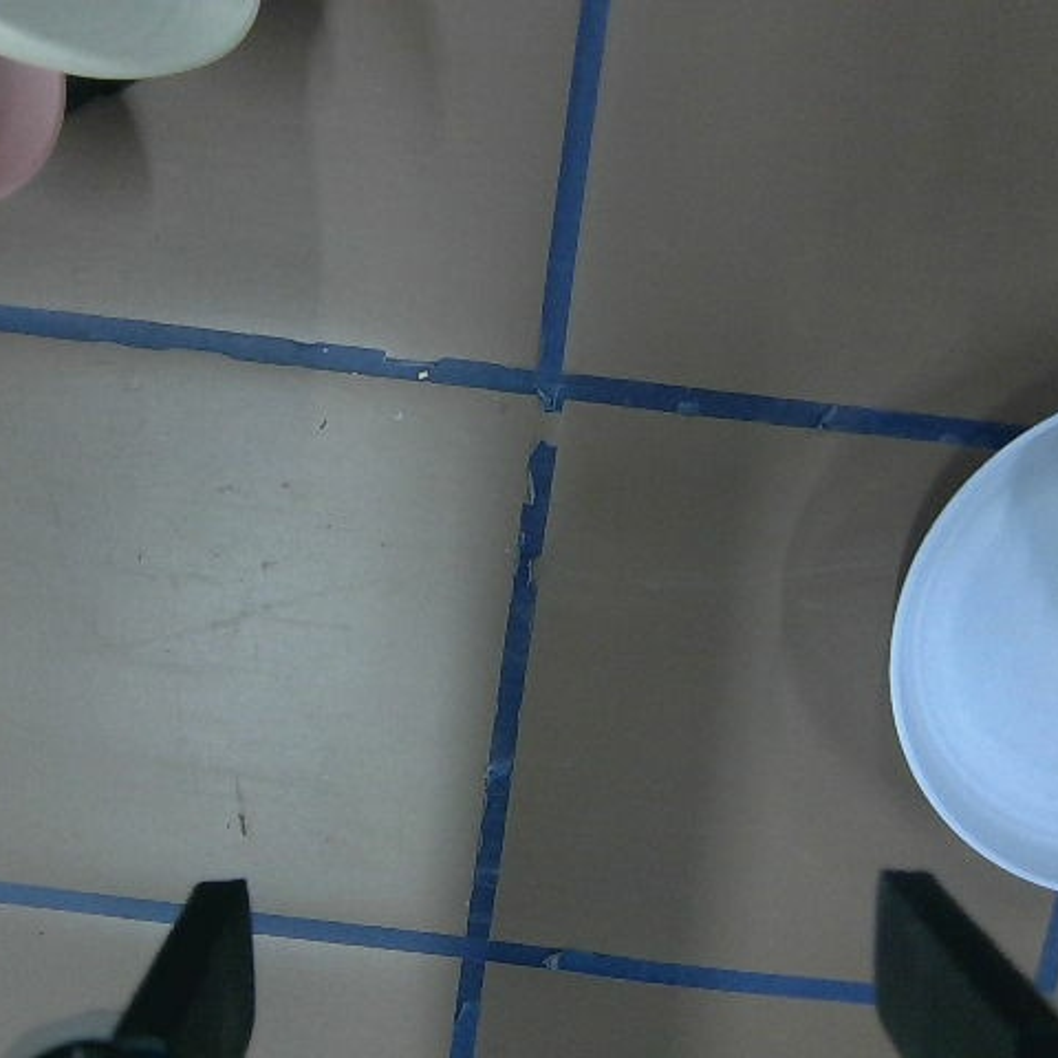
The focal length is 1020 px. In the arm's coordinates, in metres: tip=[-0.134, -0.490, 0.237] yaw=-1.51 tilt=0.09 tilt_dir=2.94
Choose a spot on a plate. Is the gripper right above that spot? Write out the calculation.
Plate: at (1030, 739)
Spot straight below the gripper: (522, 560)
Gap right in the image ≈ 0.203 m
Gap up in the image ≈ -0.073 m
Image right, in the arm's axes = (cos(yaw), sin(yaw)) = (cos(-1.51), sin(-1.51)) = (0.061, -0.998)
Image up, in the arm's axes = (-sin(yaw), cos(yaw)) = (0.998, 0.061)
Move = gap right * image right + gap up * image up = 0.203 * (0.061, -0.998) + (-0.073) * (0.998, 0.061) = (-0.060, -0.207) m
Target = tip + move = (-0.134, -0.490) + (-0.060, -0.207) = (-0.194, -0.697) m
Length of the move = sqrt((-0.060)^2 + (-0.207)^2) = 0.216 m
Lined up (within 0.02 m)? 0.216 >= 0.02, so no
